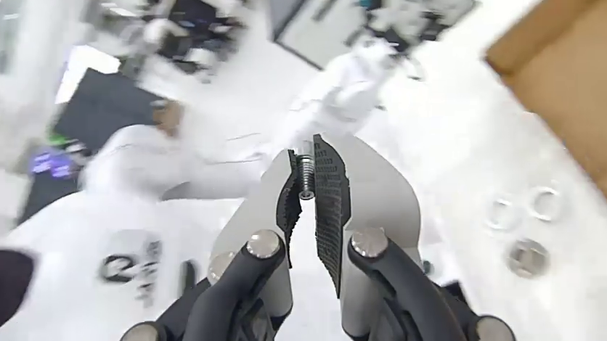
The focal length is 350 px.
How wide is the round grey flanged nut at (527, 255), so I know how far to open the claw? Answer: 5.6 centimetres
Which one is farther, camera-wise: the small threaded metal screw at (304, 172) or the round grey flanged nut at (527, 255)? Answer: the round grey flanged nut
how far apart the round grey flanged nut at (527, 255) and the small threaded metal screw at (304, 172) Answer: 48.0 centimetres
